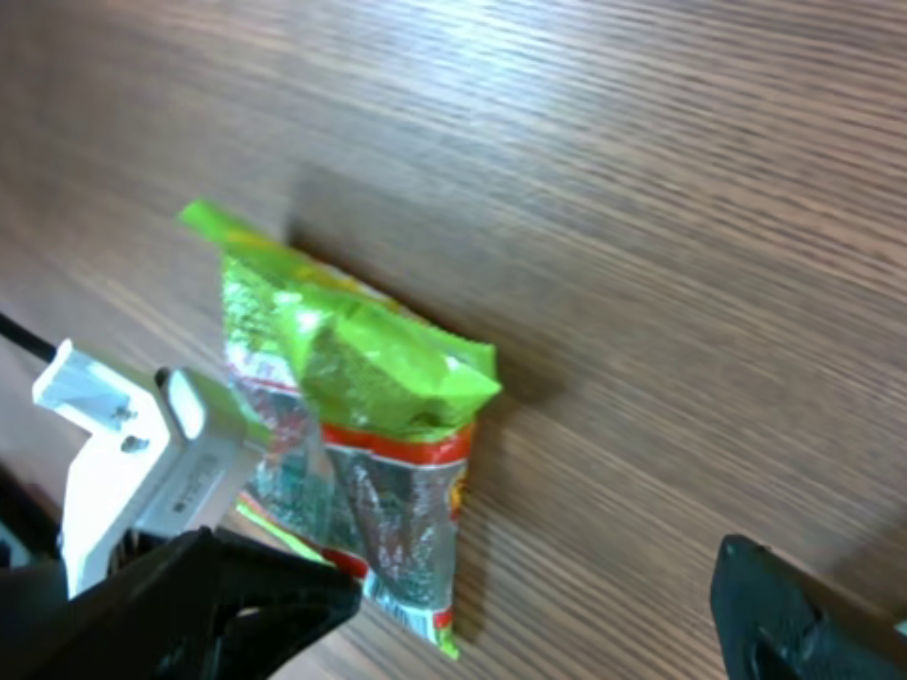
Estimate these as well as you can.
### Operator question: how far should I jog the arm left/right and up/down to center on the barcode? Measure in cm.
left 2.0 centimetres and down 13.1 centimetres

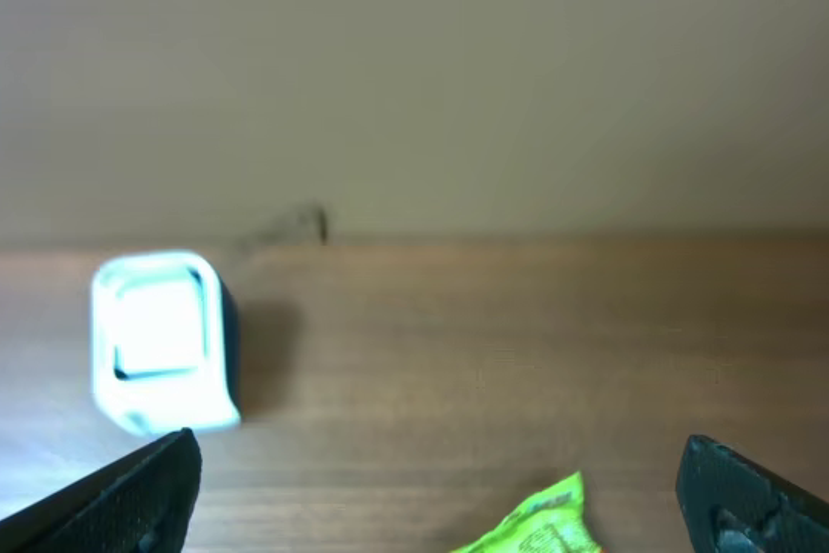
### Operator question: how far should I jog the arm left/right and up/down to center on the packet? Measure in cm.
right 7.3 centimetres and down 23.7 centimetres

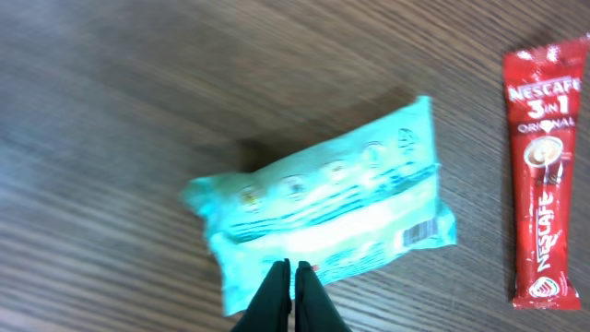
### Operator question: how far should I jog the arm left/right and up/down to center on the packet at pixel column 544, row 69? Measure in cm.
right 12.4 centimetres and up 5.3 centimetres

